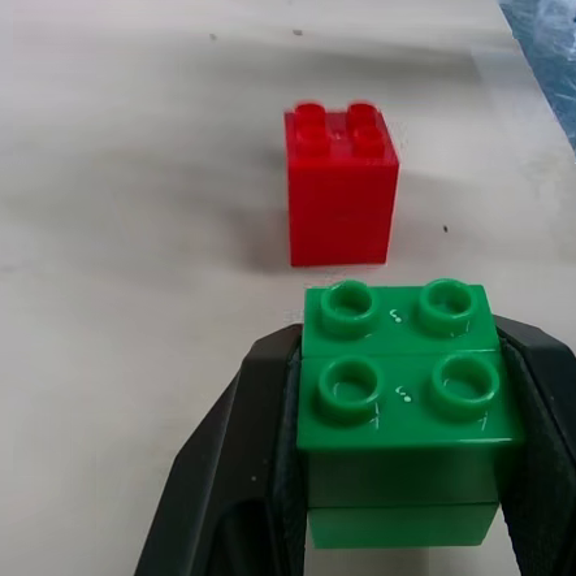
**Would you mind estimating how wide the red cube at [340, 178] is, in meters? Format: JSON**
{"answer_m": 0.030}

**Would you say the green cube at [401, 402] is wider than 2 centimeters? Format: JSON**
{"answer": true}

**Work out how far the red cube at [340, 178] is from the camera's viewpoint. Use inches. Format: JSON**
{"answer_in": 5.5}

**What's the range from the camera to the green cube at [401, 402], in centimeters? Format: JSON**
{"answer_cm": 7.6}

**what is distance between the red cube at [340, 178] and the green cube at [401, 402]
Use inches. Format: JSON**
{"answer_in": 3.2}

